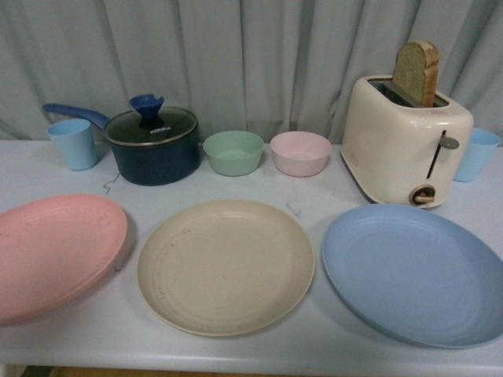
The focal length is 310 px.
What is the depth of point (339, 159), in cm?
63.3
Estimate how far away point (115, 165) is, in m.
0.589
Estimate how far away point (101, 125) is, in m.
0.576
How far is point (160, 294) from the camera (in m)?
0.367
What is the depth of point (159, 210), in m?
0.514
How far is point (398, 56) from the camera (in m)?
0.536
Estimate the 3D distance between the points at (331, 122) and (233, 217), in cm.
31.0
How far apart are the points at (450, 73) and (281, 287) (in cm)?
50.9
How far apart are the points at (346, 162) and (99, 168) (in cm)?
48.7
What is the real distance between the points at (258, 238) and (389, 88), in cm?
36.4
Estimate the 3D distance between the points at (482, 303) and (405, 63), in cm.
38.0
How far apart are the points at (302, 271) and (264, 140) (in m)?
0.310
